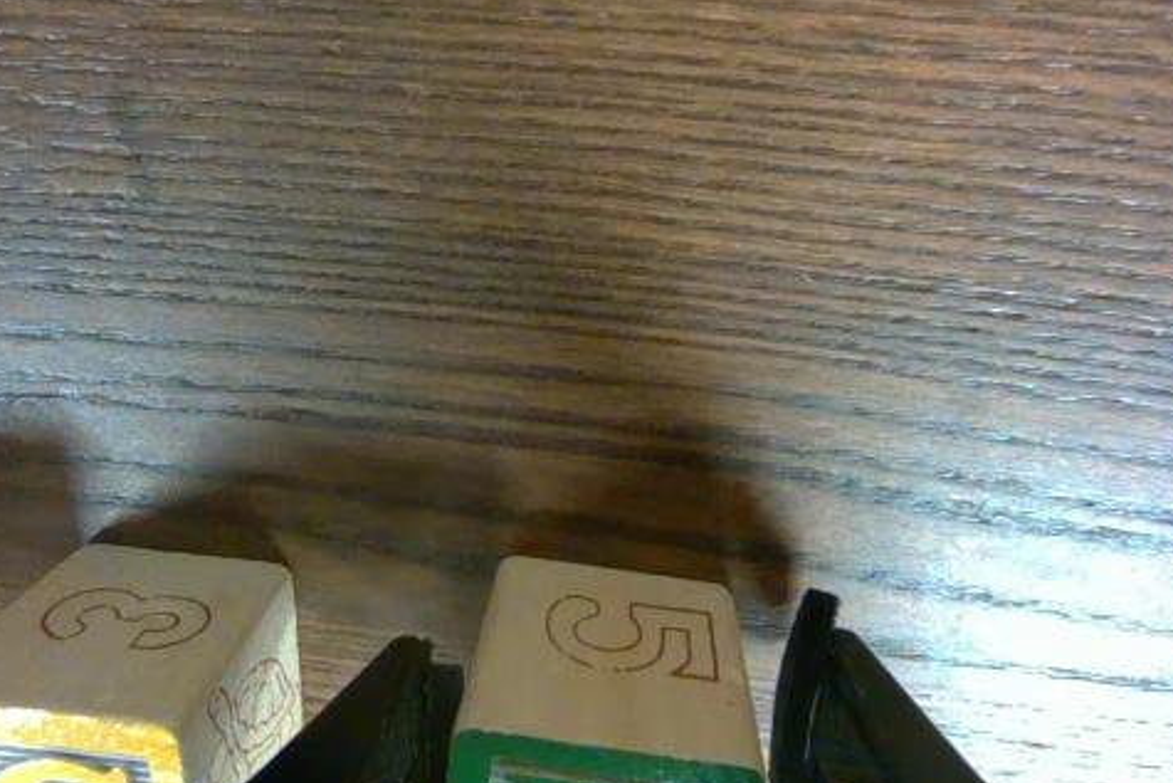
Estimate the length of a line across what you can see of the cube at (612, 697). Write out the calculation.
True span ≈ 2.9 cm
Endpoints: (465, 697), (749, 697)
Span in pixels = 749 - 465 = 284 px
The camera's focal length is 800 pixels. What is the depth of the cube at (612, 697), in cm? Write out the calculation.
Depth = focal length * true span / span in pixels = 800 * 2.9 / 284 = 8.2 cm
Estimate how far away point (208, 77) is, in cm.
8.7
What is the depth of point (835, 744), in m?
0.074
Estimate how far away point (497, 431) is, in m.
0.098
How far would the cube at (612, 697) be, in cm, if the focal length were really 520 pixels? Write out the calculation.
Depth = focal length * true span / span in pixels = 520 * 2.9 / 284 = 5.3 cm
